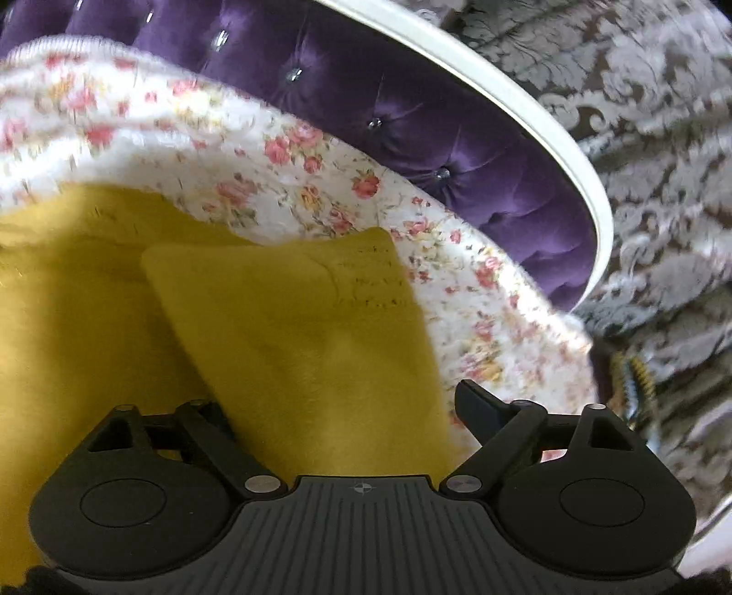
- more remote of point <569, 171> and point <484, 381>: Point <569, 171>.
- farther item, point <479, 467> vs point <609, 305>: Point <609, 305>.
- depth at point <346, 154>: 27.1 cm.
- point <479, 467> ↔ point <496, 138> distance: 35.4 cm.
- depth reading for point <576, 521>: 4.1 cm.
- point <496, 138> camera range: 31.8 cm.
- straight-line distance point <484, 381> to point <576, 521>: 24.1 cm.
